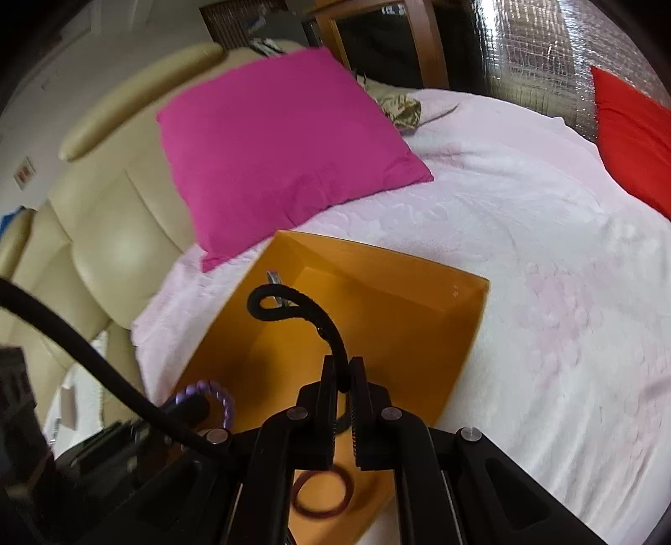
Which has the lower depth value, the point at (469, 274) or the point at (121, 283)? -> the point at (469, 274)
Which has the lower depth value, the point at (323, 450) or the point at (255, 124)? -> the point at (323, 450)
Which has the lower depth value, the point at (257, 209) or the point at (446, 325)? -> the point at (446, 325)
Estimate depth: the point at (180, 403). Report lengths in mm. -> approx. 132 mm
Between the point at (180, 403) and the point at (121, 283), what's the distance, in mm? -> approx. 412 mm
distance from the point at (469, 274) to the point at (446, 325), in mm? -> approx. 64 mm
